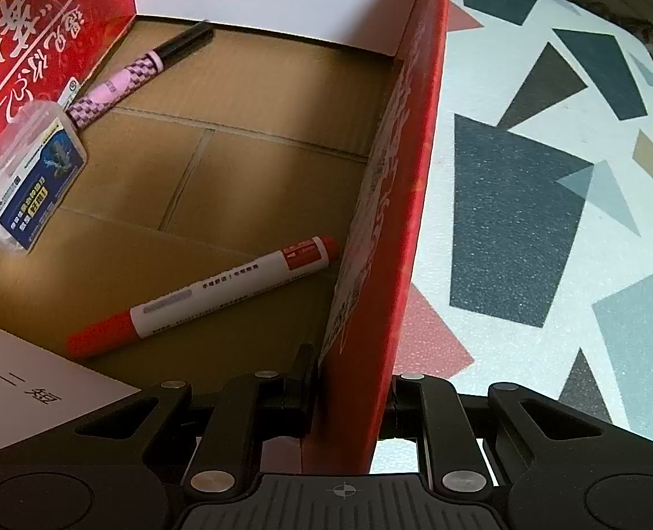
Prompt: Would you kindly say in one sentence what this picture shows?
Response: It shows a black gripper straddling the edge of a red cardboard box that holds a marker, a pen and a small clear plastic item, beside a surface with a geometric pattern.

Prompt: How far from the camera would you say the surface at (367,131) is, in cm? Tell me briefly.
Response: Roughly 23.8cm.

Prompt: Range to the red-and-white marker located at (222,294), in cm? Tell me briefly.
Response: The red-and-white marker located at (222,294) sits about 18.8cm away.

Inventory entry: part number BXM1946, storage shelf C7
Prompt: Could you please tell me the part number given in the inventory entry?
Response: The part number is BXM1946.

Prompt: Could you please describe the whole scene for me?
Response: A black gripper is positioned over the red side wall of an open cardboard box, with one jaw on either side of it. Inside the box are a red-and-white marker, a pink-and-black patterned pen and a clear plastic item with a blue label. To the right is a pale surface printed with dark, teal, tan and reddish geometric shapes.

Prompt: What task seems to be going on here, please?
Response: Gripping or moving the box by its side.

